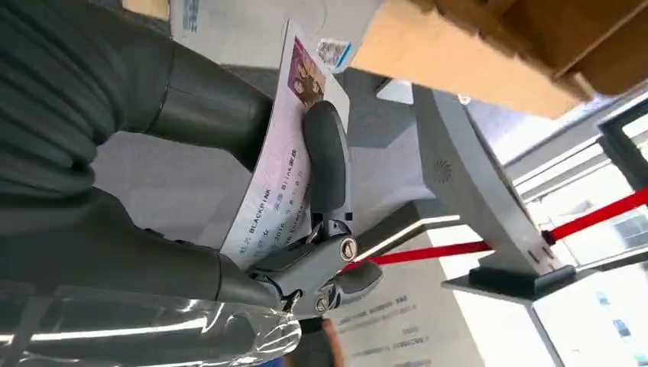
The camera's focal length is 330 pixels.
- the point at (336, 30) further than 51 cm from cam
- no
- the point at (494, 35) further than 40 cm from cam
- no
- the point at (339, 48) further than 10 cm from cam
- yes
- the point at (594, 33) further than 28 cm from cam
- no
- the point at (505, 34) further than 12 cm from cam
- yes
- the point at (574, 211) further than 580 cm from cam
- no
